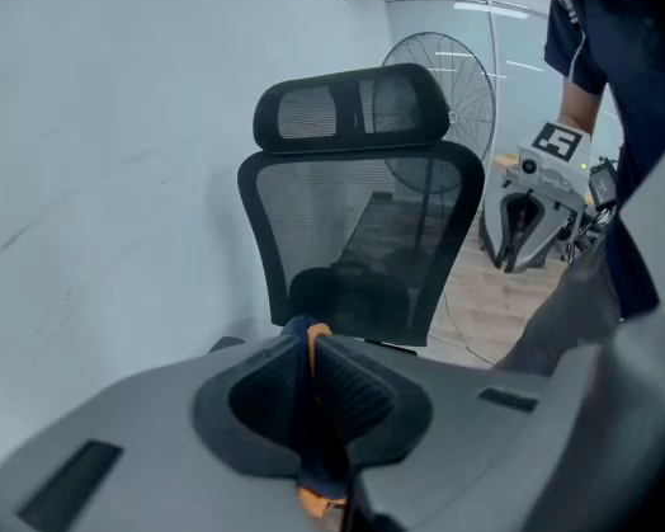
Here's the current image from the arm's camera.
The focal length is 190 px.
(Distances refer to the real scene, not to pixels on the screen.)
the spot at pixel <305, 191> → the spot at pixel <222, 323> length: 44.6 cm.
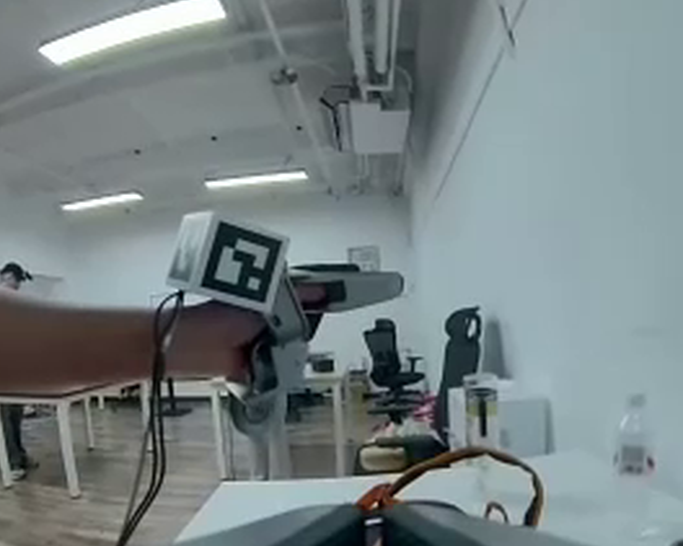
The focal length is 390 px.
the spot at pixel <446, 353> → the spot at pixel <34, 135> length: 469.7 cm.
